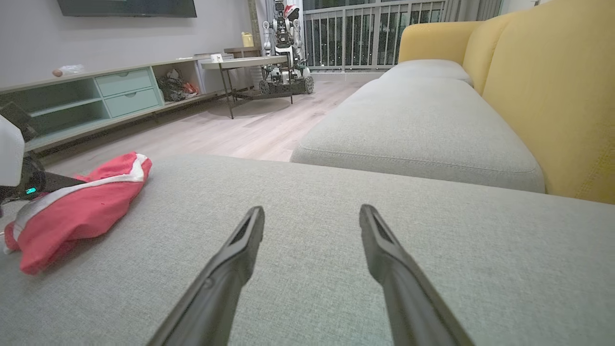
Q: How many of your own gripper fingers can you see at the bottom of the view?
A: Two gripper fingers are visible.
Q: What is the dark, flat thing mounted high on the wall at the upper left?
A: It looks like a wall-mounted television, only partly in view.
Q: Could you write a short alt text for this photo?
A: A living room seen from a robot's gripper above a grey sofa seat, with a yellow backrest on the right and a red and white cloth item on the left.
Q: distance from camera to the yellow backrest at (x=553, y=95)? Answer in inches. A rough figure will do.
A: 20 inches.
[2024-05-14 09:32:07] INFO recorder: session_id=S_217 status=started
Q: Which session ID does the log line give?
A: S_217
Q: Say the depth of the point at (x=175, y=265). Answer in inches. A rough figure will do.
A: 9 inches.
